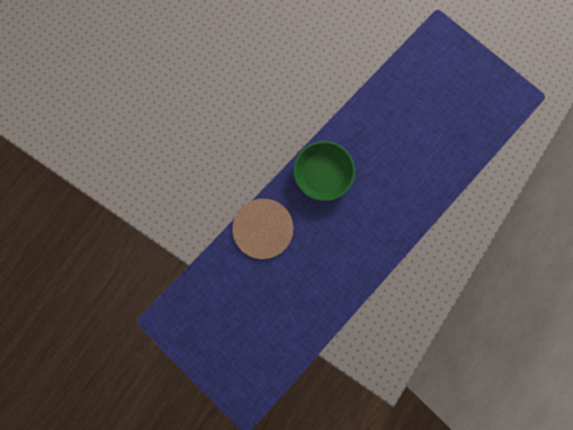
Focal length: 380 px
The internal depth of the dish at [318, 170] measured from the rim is 1.6 cm.
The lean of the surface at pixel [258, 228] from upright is 90 degrees.
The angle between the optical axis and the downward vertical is 8 degrees.
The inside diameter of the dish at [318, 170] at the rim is 8.2 cm.
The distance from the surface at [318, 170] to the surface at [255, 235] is 13.2 cm.
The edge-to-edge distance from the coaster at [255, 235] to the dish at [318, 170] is 3.7 cm.
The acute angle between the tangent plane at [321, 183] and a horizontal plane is 0 degrees.
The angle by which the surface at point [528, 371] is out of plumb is 0 degrees.
